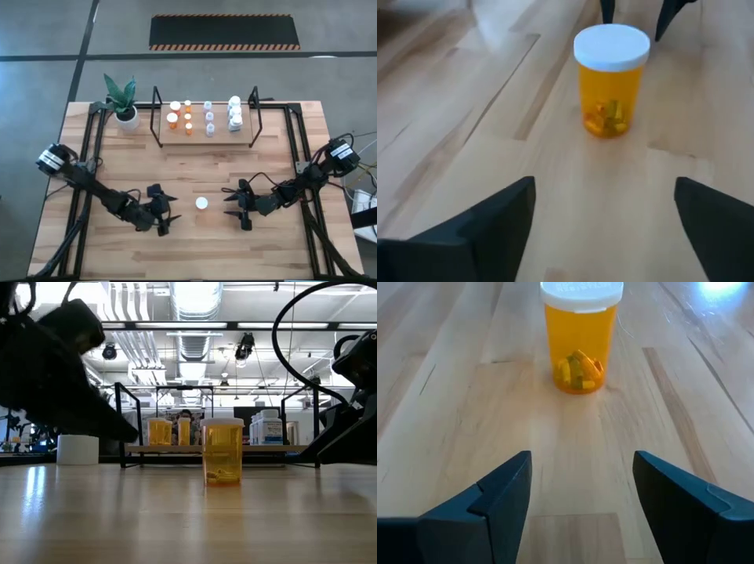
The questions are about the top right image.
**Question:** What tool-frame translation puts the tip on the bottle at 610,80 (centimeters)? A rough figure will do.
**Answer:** 1 cm to the right; 4 cm up; 5 cm forward

